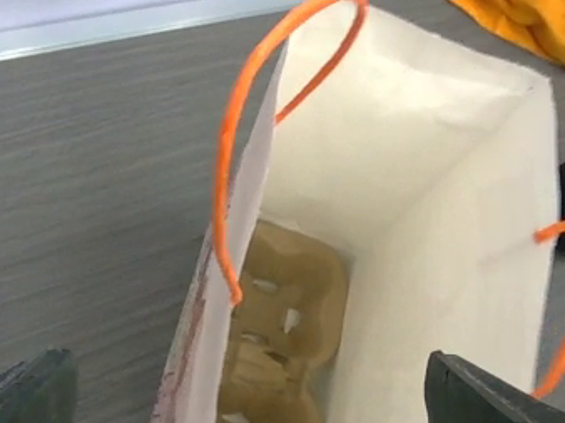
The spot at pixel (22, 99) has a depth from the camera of 0.515 m.
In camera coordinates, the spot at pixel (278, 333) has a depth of 0.496 m.
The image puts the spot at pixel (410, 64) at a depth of 0.310 m.
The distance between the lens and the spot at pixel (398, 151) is 0.367 m.
